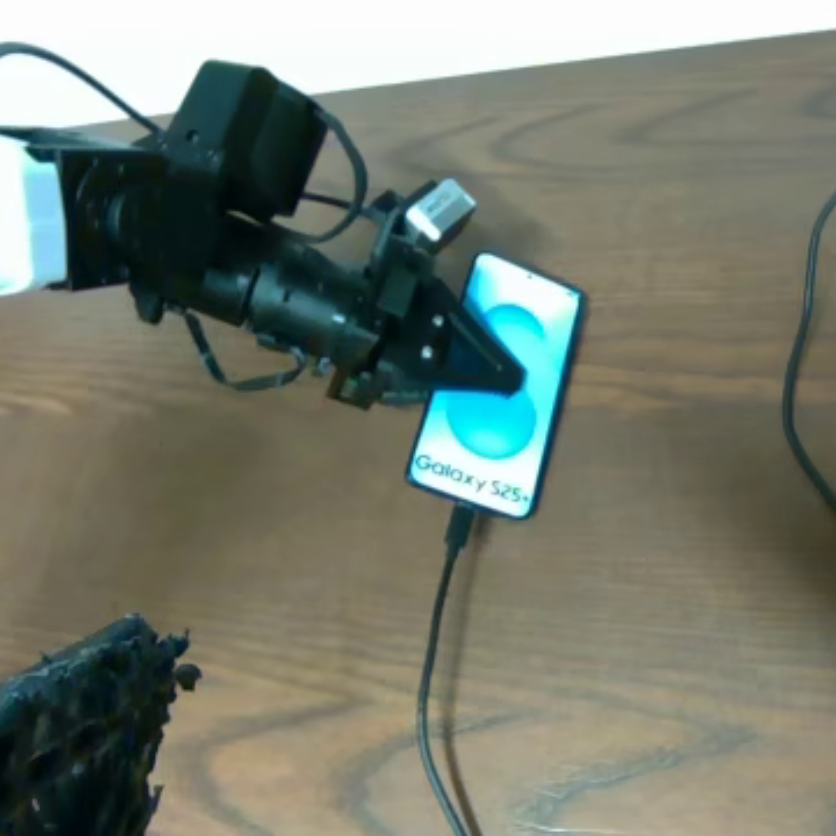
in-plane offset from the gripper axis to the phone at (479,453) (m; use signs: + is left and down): 0.029, 0.125
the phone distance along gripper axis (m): 0.305
